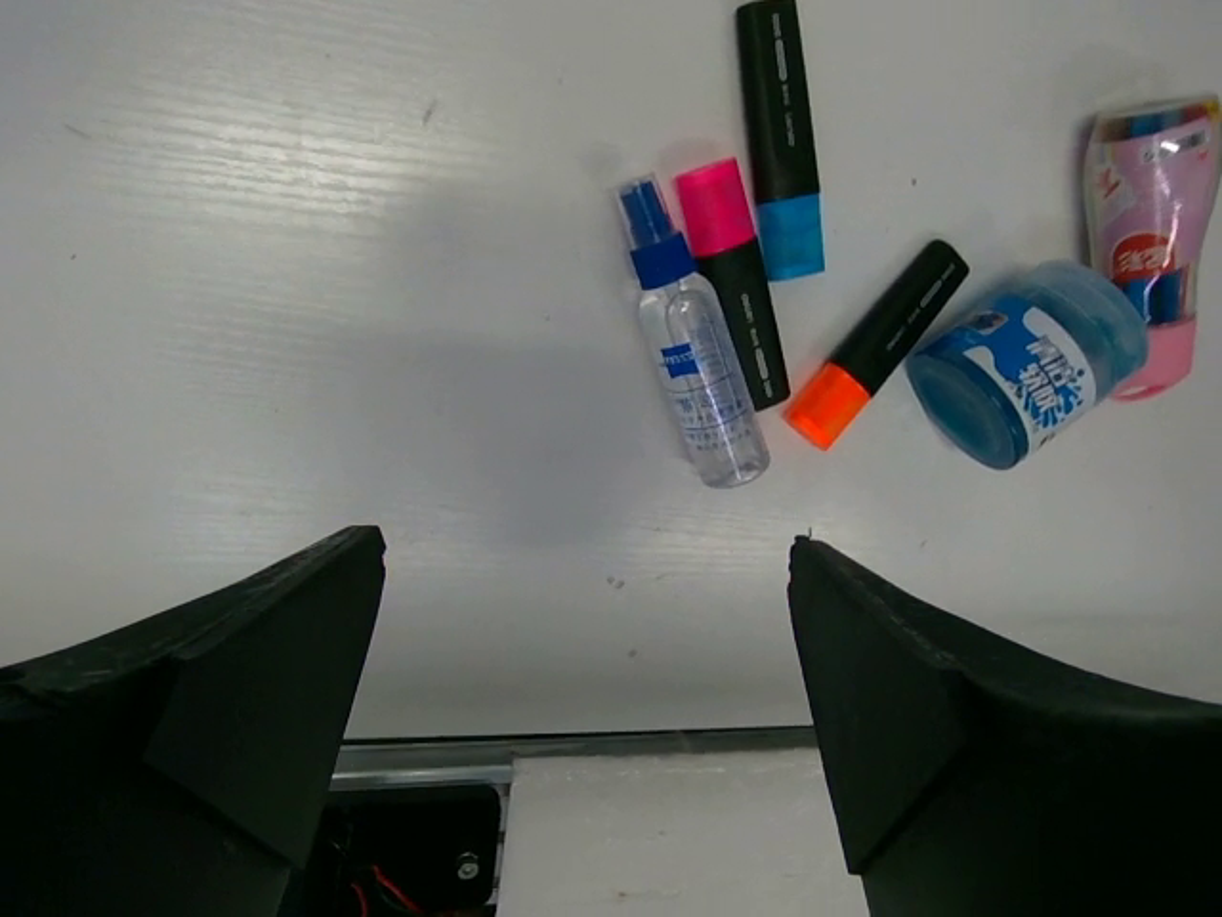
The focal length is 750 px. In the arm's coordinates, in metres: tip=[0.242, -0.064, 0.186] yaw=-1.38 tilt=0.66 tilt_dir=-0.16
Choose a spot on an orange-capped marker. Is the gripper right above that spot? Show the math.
Orange-capped marker: pixel (902, 316)
Where the gripper would land: (492, 396)
Error right in the image ~ 0.178 m
Error up in the image ~ 0.033 m
Image right, in the arm's axes = (cos(yaw), sin(yaw)) = (cos(-1.38), sin(-1.38)) = (0.190, -0.982)
Image up, in the arm's axes = (-sin(yaw), cos(yaw)) = (0.982, 0.190)
Move = error right * image right + error up * image up = 0.178 * (0.190, -0.982) + 0.033 * (0.982, 0.190) = (0.066, -0.169) m
Target = tip + move = (0.242, -0.064) + (0.066, -0.169) = (0.308, -0.233) m
Length of the move = sqrt(0.066**2 + (-0.169)**2) = 0.181 m
Lined up (within 0.02 m)? 0.181 >= 0.02, so no
